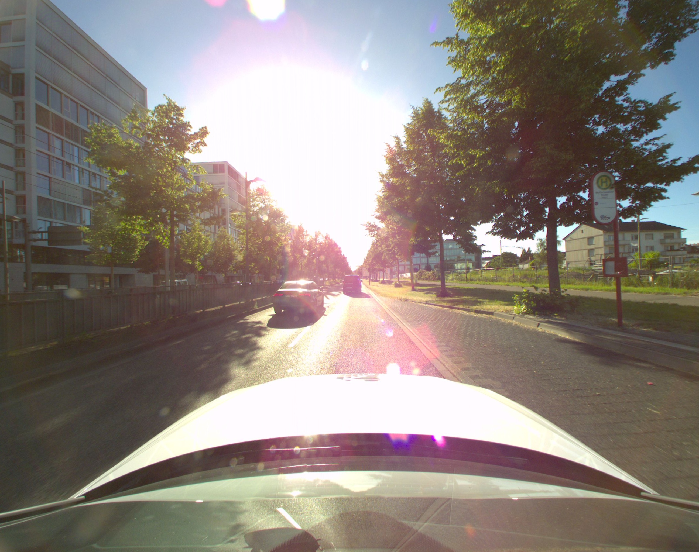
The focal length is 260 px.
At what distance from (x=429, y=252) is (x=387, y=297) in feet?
33.7

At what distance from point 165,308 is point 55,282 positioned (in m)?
53.1

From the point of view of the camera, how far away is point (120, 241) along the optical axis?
1820 centimetres

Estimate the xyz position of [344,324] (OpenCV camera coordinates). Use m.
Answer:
(-0.33, 1.61, 8.44)

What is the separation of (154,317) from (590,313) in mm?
12018

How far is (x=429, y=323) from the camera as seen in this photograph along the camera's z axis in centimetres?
800

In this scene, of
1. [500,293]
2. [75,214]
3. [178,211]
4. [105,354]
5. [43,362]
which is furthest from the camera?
[75,214]

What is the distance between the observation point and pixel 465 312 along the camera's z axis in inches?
387

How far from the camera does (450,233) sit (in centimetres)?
1605

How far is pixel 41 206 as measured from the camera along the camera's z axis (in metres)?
33.6

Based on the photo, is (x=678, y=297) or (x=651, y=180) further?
(x=678, y=297)

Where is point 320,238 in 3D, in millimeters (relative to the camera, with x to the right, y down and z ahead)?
(-6135, -6441, 47492)

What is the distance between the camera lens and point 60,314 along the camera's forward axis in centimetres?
463

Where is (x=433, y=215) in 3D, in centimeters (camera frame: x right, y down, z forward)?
(536, -396, 1777)

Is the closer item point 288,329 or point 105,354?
point 105,354

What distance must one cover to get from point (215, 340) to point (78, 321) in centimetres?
254

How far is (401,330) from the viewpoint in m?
7.44

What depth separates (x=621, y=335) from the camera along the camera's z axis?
5.04 meters

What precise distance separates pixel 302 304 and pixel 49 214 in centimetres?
4613

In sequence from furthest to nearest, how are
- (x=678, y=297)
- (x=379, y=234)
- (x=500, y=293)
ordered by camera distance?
(x=379, y=234) → (x=500, y=293) → (x=678, y=297)

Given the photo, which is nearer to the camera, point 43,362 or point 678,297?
point 43,362

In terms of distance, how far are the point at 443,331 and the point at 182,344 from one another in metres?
6.58

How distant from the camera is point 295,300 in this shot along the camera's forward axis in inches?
393
